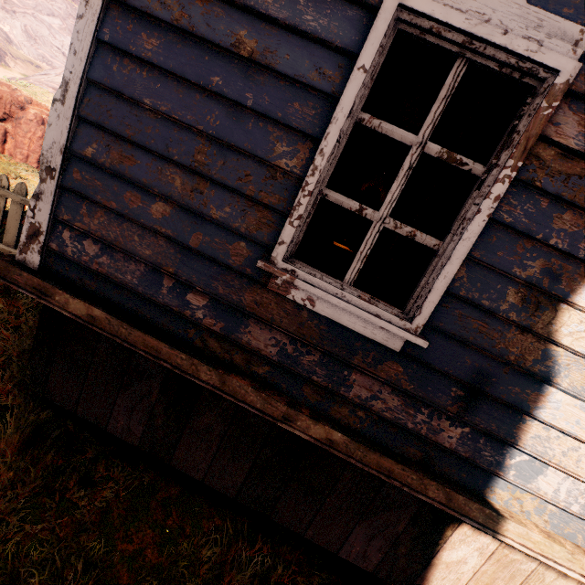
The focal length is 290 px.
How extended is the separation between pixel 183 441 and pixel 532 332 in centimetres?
239

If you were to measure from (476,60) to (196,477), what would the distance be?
315 centimetres

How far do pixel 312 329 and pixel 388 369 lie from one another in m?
0.52

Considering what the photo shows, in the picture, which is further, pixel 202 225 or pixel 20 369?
pixel 20 369

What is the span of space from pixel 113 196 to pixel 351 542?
2.90 metres

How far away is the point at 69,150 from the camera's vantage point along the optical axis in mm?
1789

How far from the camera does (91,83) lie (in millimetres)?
1712

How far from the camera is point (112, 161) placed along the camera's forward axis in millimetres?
1767

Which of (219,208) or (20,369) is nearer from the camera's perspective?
(219,208)

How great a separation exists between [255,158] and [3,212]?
4243 millimetres

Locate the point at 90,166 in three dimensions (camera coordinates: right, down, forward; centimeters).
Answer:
(-124, -78, 181)

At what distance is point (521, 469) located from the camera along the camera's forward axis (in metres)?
1.75

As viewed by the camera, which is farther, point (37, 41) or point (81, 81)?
point (37, 41)

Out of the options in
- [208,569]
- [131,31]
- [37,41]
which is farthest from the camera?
[37,41]

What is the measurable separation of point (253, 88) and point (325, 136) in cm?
48

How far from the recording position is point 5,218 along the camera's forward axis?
16.7ft

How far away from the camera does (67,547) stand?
1.69 m

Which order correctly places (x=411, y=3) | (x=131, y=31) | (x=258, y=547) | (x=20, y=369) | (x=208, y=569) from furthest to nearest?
(x=20, y=369) → (x=258, y=547) → (x=208, y=569) → (x=131, y=31) → (x=411, y=3)

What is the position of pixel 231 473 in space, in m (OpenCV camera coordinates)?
(-0.46, 1.36, 2.20)

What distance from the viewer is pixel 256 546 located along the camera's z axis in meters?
2.09

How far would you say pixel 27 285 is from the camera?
1901 mm

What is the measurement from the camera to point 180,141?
1.69 metres

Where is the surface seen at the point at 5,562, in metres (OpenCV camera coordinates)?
(-1.52, 1.43, 1.55)
